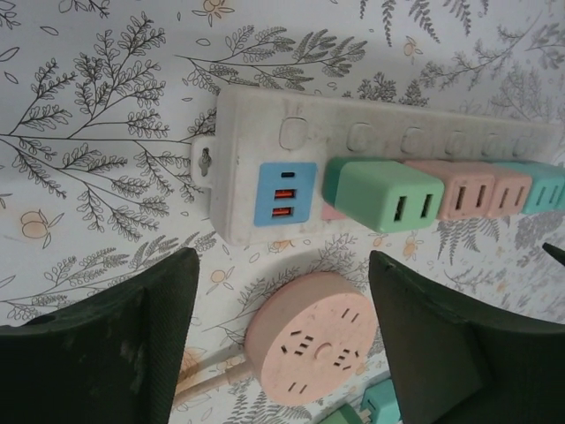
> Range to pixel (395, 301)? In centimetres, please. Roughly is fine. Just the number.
11
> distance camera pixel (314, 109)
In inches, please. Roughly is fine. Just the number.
7
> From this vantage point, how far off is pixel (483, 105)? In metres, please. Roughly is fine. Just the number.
0.28
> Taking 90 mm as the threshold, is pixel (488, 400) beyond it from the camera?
No
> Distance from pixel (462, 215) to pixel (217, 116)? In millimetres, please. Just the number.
137
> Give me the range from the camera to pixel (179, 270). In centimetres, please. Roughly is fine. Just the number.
12
